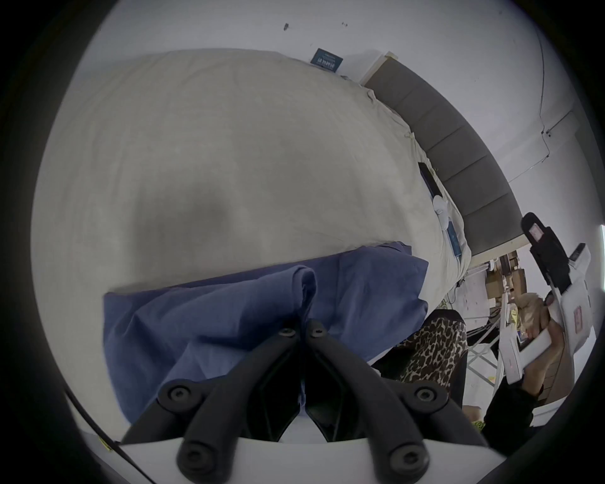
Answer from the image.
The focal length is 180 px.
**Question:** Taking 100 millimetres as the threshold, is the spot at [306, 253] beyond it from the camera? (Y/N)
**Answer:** Y

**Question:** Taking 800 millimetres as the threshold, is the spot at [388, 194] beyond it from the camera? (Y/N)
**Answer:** N

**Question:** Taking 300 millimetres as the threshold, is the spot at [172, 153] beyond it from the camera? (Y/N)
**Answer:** N

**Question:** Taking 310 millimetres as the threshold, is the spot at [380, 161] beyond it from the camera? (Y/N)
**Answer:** Y

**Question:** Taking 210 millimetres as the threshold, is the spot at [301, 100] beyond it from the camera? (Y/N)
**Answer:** Y

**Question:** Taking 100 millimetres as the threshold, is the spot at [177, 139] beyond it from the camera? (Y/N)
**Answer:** Y

